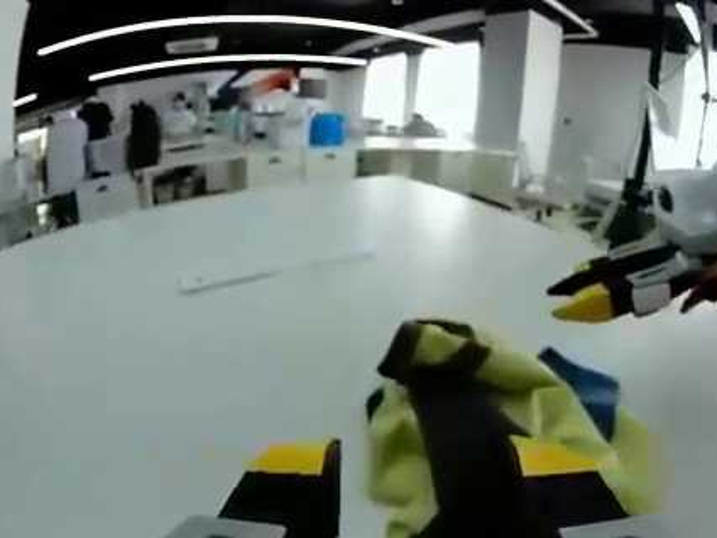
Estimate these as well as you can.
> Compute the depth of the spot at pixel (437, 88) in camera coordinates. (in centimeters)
It's about 511.5cm away.
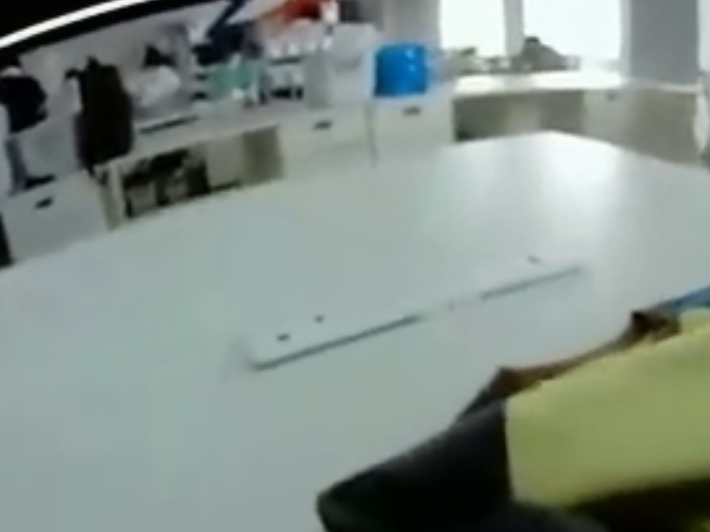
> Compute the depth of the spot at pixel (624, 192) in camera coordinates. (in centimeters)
It's about 65.3cm away.
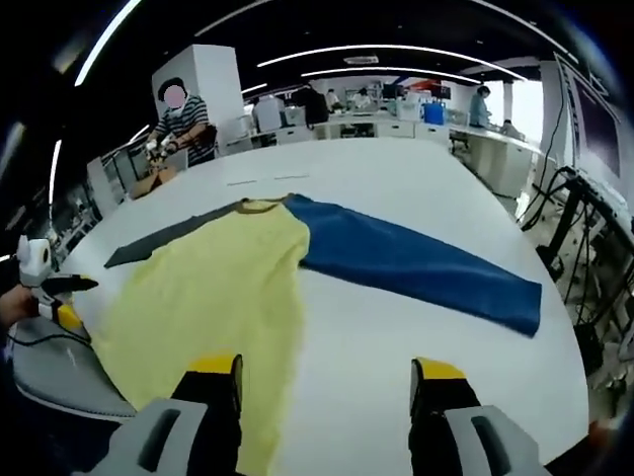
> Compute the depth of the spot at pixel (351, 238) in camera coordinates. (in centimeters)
It's about 29.2cm away.
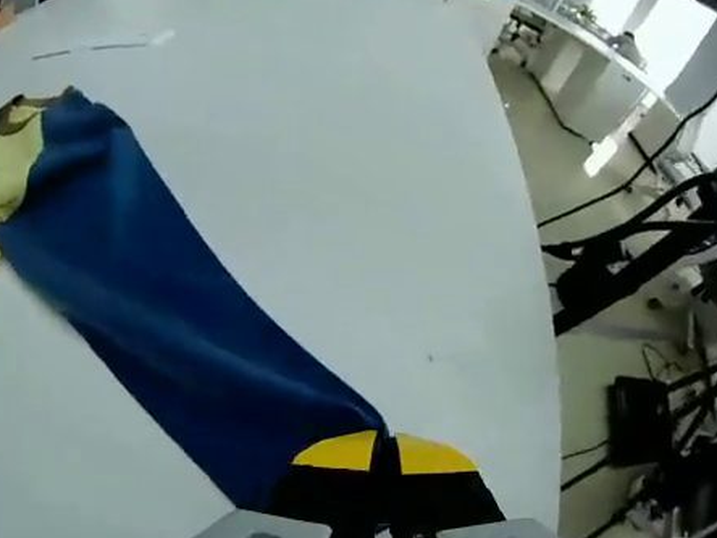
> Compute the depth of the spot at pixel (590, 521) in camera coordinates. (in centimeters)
It's about 75.6cm away.
